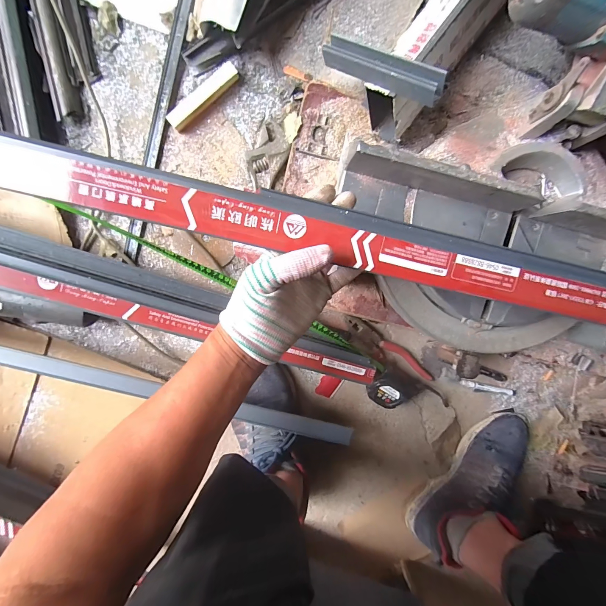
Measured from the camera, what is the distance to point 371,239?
0.941ft

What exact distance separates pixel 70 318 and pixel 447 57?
630mm

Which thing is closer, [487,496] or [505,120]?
[505,120]

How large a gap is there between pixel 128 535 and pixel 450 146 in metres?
0.506

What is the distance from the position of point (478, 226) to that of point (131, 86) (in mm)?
549

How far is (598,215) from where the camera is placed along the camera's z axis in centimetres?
33.8

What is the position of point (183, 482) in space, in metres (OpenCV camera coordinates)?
(-0.100, 0.150, 0.247)

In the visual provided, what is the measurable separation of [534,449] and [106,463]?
0.703 metres

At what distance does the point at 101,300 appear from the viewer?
37.2cm

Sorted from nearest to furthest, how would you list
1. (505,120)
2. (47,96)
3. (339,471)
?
1. (505,120)
2. (47,96)
3. (339,471)

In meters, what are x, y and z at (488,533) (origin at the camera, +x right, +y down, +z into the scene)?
(0.284, 0.353, 0.453)

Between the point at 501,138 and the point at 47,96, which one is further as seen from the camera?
the point at 47,96

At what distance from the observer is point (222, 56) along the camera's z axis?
0.437 meters

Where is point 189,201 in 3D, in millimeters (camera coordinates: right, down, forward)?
(-104, -93, 271)

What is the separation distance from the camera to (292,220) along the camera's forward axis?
0.280 meters

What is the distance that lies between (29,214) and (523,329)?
2.464 feet

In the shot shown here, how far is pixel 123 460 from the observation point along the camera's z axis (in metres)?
0.222

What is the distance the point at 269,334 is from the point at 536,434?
0.595 meters

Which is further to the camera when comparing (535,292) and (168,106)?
(168,106)

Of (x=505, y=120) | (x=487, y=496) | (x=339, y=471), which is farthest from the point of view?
(x=339, y=471)

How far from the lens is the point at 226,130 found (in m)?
0.463

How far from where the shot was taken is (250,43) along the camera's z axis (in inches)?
17.54

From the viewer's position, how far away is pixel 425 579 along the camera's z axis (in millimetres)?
662
